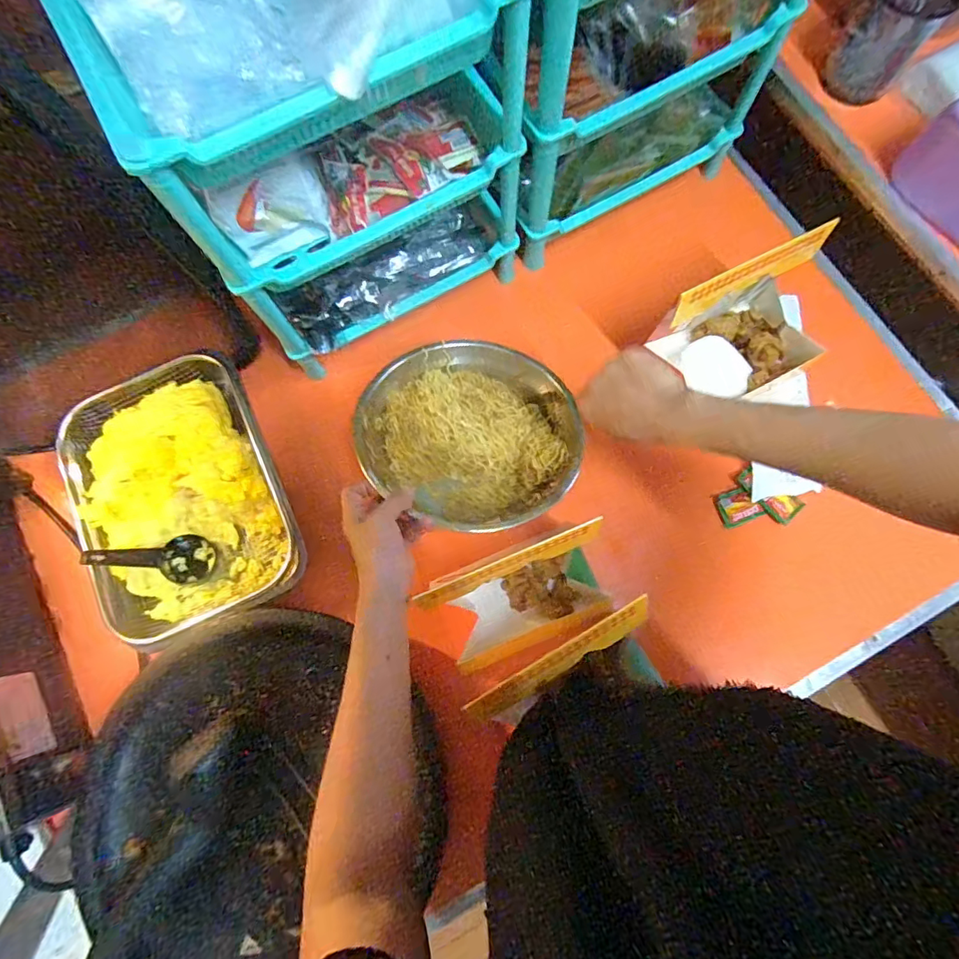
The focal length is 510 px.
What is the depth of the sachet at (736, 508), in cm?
58.3
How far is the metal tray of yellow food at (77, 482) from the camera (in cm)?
58.4
